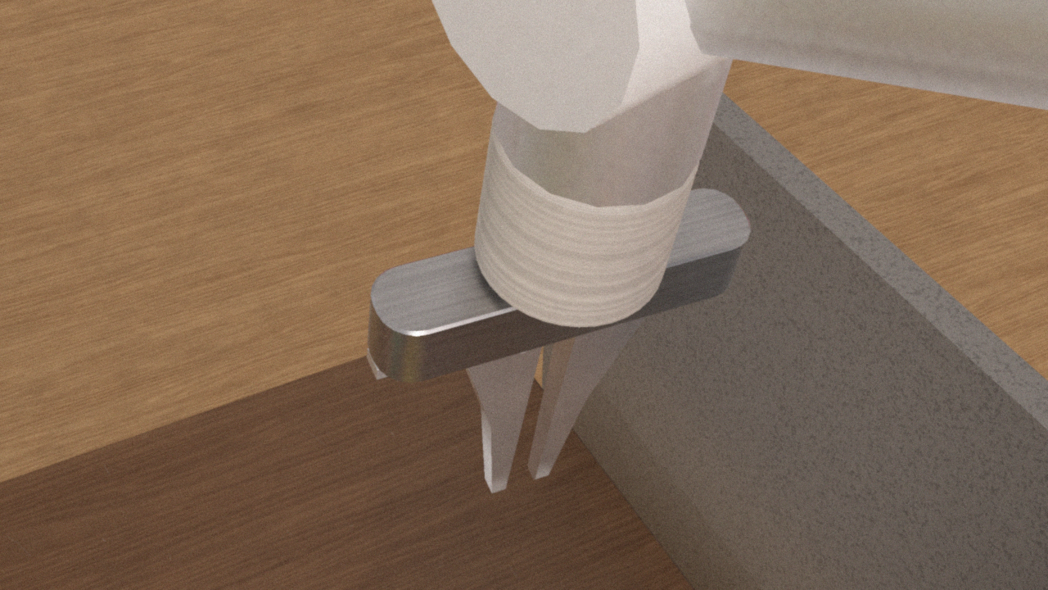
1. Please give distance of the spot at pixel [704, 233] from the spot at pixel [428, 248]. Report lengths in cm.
Around 195.8 centimetres.
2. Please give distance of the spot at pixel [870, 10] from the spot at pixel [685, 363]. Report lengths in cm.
Around 58.9 centimetres.
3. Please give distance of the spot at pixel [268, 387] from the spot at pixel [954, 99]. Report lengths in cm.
Around 143.4 centimetres.
